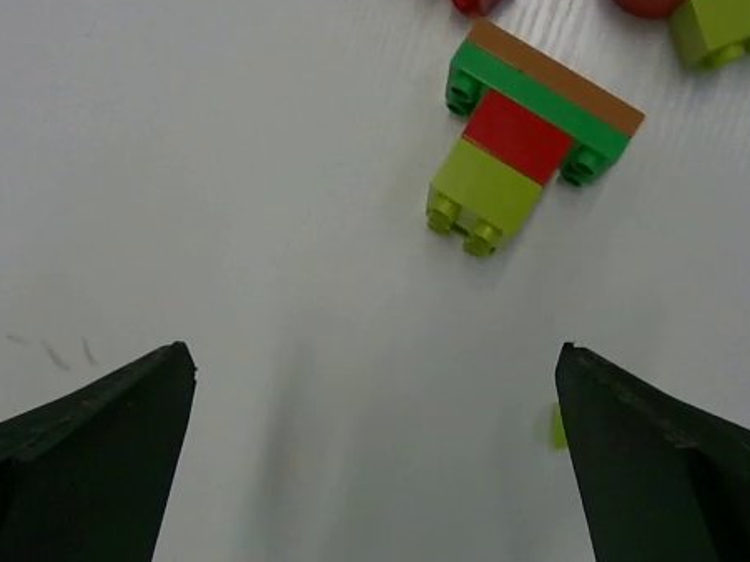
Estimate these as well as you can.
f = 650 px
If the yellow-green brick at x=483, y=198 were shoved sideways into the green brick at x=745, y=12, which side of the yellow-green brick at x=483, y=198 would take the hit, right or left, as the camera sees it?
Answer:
right
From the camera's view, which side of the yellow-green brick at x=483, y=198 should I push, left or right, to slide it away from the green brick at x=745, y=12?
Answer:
right
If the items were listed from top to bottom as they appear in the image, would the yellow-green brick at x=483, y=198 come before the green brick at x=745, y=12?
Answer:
no
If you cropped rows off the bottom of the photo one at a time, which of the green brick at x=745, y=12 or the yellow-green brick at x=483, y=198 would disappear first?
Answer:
the yellow-green brick
